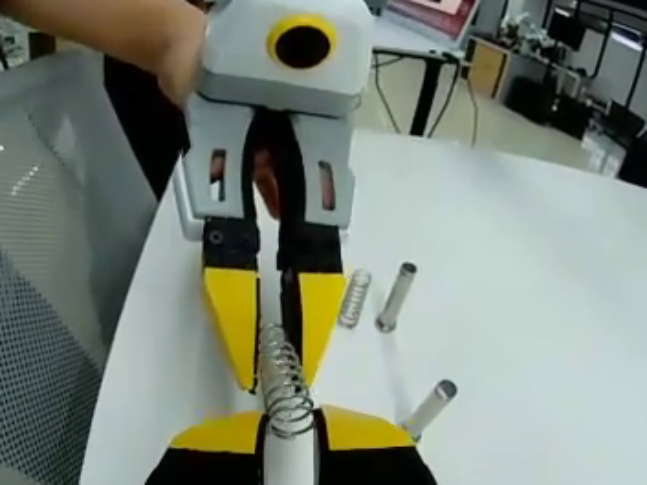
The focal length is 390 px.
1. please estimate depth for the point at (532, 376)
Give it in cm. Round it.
27 cm
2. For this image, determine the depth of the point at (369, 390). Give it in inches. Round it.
9 in
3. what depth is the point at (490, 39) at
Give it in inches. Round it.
162 in
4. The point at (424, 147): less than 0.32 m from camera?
no
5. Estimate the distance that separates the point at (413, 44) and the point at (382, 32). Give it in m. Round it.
0.09 m
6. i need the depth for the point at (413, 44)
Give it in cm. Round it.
58 cm
